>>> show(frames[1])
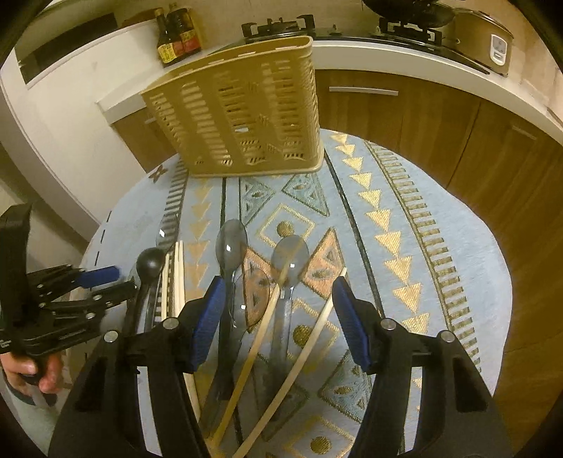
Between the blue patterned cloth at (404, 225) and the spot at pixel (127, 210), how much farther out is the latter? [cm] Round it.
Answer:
10
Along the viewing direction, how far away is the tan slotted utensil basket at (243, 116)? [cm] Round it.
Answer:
19
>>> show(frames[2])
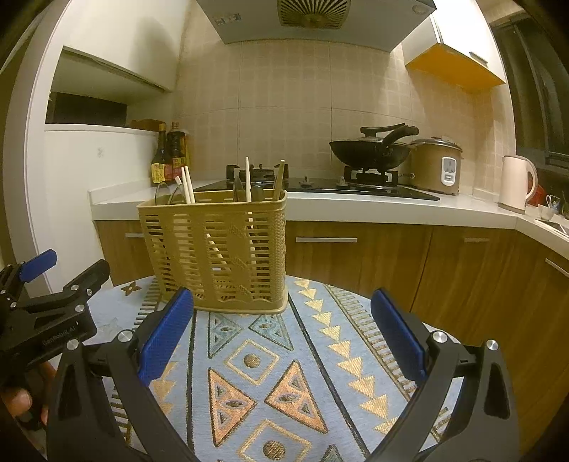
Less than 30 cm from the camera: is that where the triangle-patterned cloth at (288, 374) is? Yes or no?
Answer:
yes
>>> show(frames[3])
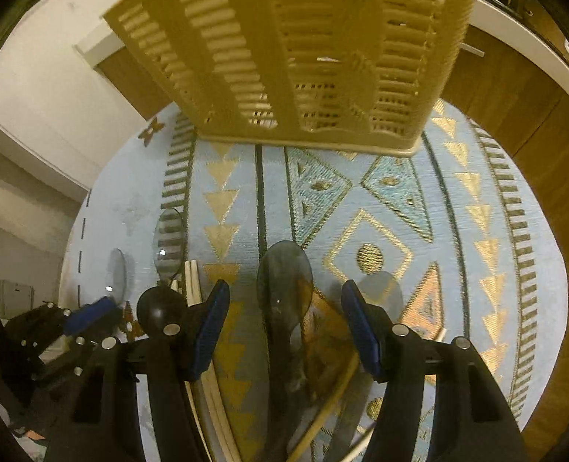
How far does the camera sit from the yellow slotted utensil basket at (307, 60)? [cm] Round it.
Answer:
9
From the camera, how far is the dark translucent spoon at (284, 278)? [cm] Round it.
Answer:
14
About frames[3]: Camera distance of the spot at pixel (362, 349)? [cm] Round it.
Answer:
8
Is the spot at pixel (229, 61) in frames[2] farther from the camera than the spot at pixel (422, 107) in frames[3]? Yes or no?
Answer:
yes
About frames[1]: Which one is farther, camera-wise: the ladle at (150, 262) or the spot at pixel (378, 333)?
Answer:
ladle at (150, 262)
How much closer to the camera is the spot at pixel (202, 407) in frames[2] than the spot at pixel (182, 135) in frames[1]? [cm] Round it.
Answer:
8
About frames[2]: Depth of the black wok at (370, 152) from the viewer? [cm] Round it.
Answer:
65
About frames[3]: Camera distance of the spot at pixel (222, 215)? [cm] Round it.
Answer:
16
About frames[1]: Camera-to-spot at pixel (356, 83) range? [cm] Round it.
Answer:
34
